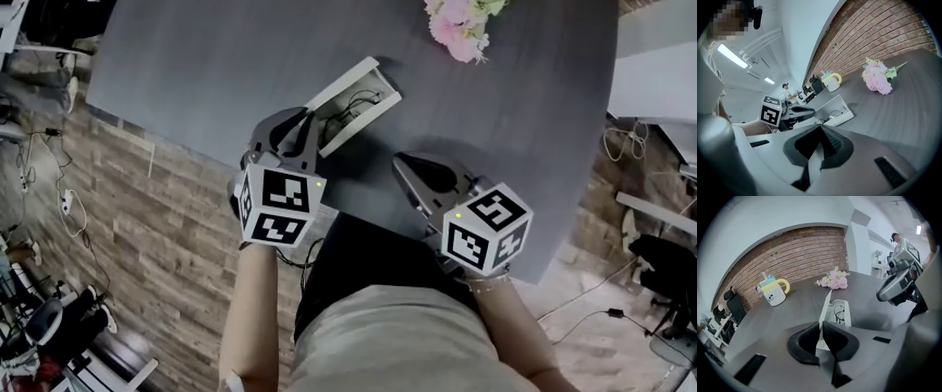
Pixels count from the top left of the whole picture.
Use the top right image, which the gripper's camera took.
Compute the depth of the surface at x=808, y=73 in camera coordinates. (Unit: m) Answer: 1.999
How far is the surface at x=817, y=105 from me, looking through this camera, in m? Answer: 0.474
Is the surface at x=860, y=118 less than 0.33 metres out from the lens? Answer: yes
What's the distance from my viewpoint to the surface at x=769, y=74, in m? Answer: 2.584
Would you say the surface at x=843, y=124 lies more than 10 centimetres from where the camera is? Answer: yes
